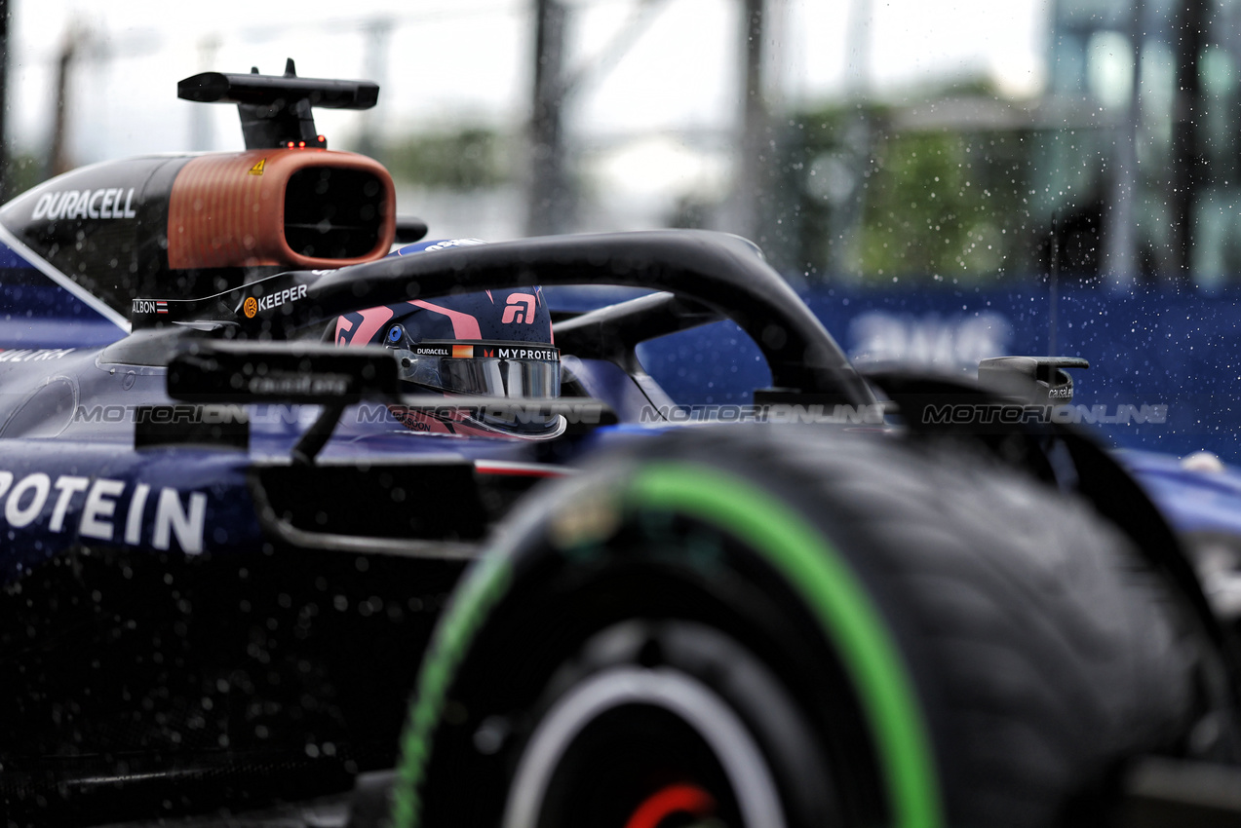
Input: What depth does the camera see the driver helmet at 468,354 at? (Unit: m) Number only.
Output: 2.45
Input: Compute the depth of the surface at 231,383 in camera coordinates. (Unit: m) Number only.
Output: 1.76
Input: dist the surface at 297,500 to the driver helmet at 468,354? (Unit: m) Number only.
Output: 0.59
